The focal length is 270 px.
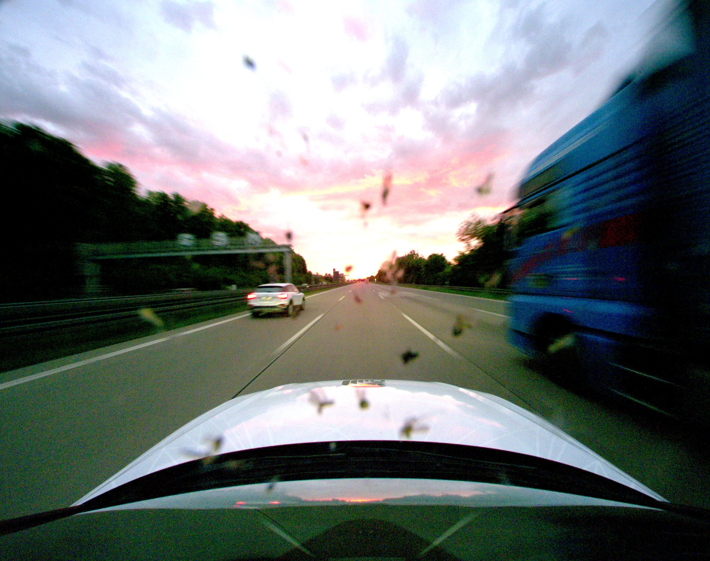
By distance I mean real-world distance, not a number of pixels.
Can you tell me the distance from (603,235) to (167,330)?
1085 centimetres

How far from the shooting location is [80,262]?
98.7ft

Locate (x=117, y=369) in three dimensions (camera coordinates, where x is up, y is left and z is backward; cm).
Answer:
(-159, 430, -471)

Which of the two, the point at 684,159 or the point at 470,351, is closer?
the point at 684,159

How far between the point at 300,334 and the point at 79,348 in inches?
197

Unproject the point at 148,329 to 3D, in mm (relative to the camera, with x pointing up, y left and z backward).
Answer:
(-1594, 6762, -8506)

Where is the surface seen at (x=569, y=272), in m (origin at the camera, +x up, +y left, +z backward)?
(0.09, -2.77, -3.52)

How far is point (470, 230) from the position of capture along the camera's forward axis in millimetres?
30937

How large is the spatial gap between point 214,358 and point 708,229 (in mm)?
6803

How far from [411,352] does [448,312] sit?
7367 millimetres

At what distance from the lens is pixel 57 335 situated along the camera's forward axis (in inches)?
269

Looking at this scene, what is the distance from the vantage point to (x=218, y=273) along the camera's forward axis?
66353 millimetres

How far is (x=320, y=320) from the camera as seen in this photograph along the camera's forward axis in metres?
10.3

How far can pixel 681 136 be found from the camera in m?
2.28

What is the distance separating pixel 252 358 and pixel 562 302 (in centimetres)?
530

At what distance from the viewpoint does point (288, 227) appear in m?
30.3

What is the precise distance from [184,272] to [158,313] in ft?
163

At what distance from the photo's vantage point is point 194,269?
52.1 m

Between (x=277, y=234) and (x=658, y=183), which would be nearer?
(x=658, y=183)

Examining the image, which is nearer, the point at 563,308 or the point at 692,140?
the point at 692,140

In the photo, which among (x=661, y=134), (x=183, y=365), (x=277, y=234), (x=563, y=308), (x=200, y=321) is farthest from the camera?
(x=277, y=234)

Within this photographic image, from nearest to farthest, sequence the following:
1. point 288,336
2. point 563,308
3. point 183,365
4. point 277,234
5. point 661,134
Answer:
point 661,134, point 563,308, point 183,365, point 288,336, point 277,234

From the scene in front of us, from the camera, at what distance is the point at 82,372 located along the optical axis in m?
4.58
